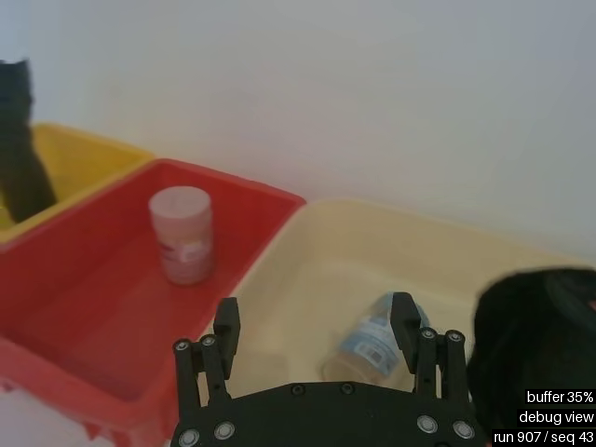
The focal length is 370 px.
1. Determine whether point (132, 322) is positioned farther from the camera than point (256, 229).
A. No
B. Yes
A
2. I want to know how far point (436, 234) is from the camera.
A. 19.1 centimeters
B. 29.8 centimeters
B
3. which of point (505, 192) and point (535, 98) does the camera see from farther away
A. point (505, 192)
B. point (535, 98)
A
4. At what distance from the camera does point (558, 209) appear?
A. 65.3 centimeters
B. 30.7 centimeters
B
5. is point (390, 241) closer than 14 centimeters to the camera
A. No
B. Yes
A
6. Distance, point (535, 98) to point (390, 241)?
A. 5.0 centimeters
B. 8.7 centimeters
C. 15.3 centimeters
C
